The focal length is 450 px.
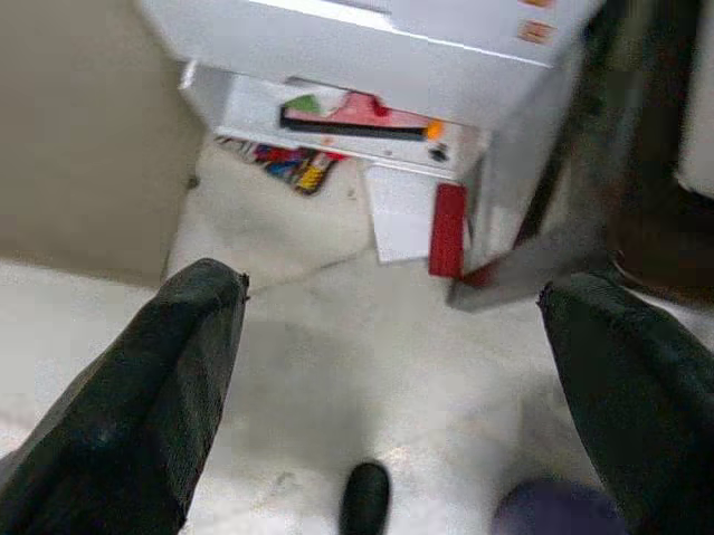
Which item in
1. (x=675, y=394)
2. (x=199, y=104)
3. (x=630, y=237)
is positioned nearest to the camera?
(x=675, y=394)

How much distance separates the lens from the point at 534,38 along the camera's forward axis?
36.0cm

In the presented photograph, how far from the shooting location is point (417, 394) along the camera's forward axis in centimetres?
66.3

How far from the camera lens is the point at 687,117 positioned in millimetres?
265

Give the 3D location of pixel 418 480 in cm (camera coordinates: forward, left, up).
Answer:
(64.9, -8.9, -30.8)

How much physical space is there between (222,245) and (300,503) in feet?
1.287

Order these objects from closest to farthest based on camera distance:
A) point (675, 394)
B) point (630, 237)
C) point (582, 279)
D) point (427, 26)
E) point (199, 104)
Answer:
point (675, 394)
point (582, 279)
point (630, 237)
point (427, 26)
point (199, 104)

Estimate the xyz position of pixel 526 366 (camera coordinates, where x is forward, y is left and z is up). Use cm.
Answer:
(66.9, -25.4, -14.8)

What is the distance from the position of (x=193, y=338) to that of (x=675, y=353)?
71mm

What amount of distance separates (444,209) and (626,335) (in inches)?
23.71

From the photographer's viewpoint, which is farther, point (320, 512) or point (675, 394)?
point (320, 512)

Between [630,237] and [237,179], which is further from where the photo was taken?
[237,179]

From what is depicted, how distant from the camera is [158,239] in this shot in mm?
630

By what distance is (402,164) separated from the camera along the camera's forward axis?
65.5 centimetres

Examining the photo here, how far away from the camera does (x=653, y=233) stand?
0.258 metres

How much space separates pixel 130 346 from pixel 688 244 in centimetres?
29.4

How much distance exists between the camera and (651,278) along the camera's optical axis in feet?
0.834

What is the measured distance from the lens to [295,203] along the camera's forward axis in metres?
0.689

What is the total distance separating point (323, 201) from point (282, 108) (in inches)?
5.77

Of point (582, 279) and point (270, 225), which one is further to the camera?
point (270, 225)

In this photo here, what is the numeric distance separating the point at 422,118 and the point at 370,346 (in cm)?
33.8

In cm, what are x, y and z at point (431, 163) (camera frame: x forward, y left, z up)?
(65.4, -11.0, 15.1)

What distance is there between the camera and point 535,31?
0.352 meters
